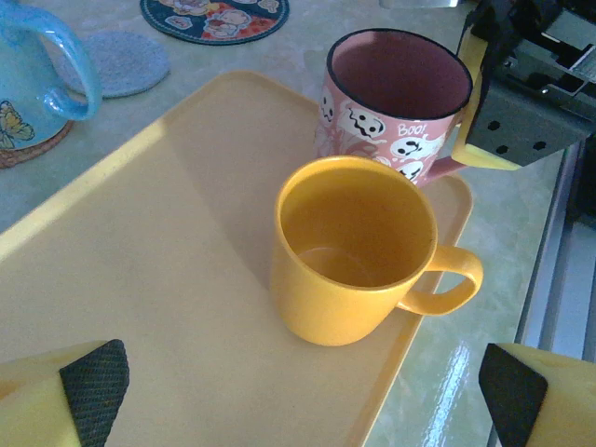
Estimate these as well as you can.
The surface at (x=386, y=394) and the surface at (x=408, y=154): distance? Report lengths in cm. roughly 14.3 centimeters
is the surface at (x=458, y=277) closer than 50 centimeters to the camera Yes
What's the spatial distance between the surface at (x=172, y=404) and the surface at (x=385, y=126)? Report lengths in cm. Roughly 19.9 centimeters.
From this vantage point, how far off is the surface at (x=172, y=404)? Report lengths in cm. 21.3 centimeters or so.
Is the surface at (x=352, y=348) located more distant from the camera compared to the surface at (x=408, y=154)? Yes
What depth would a depth sensor at the camera report for the surface at (x=385, y=126)? Report lengths in cm. Roughly 19.4 centimeters.
If I drew a straight line from the surface at (x=458, y=277) to the surface at (x=352, y=348), how long would it be? Report lengths in cm. Around 10.4 centimeters.
